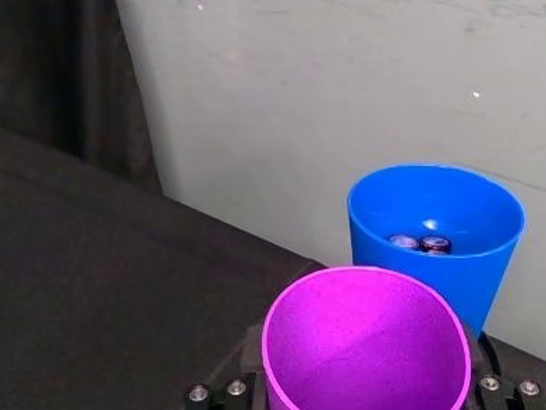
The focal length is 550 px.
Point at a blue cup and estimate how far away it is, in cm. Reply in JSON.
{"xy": [417, 201], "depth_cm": 23.0}
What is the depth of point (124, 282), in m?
0.418
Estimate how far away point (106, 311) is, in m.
0.392
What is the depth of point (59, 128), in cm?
82.0
